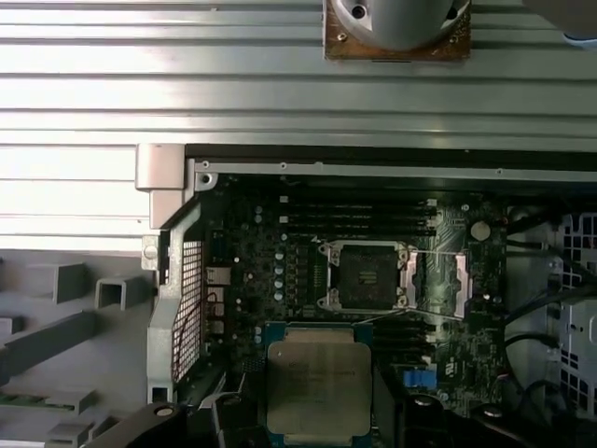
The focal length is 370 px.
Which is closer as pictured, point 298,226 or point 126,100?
point 298,226

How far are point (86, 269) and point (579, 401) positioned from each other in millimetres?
527

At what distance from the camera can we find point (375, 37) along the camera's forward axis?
38.0cm

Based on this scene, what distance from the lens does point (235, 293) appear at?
383mm

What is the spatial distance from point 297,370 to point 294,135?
0.997 feet

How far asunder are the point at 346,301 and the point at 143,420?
11.82 inches

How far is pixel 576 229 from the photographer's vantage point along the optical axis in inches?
14.41

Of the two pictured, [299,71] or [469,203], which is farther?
[299,71]

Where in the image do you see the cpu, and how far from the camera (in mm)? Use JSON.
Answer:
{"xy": [317, 378], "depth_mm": 150}

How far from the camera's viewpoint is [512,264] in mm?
393

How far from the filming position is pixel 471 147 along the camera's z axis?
0.41 m

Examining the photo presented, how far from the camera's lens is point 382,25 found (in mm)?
359

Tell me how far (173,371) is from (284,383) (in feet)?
0.39

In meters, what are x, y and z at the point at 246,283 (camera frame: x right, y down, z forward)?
(-0.052, 0.057, 0.384)

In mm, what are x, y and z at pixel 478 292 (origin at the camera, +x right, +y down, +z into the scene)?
(188, 67, 379)

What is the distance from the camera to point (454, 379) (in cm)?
38.0

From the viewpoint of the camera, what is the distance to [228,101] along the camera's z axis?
411 mm

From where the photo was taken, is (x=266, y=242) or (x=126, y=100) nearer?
(x=266, y=242)
